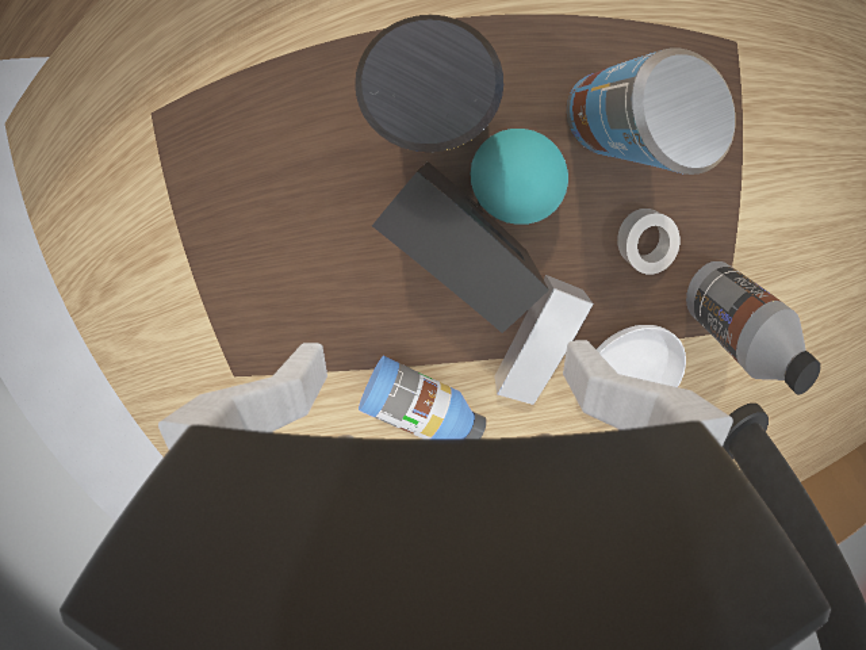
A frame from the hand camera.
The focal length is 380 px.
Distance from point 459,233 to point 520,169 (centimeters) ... 5.4 centimeters
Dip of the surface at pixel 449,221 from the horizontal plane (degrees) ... 0 degrees
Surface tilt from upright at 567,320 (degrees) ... 90 degrees
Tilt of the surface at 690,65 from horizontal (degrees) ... 0 degrees
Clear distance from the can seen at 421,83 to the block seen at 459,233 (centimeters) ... 1.3 centimeters
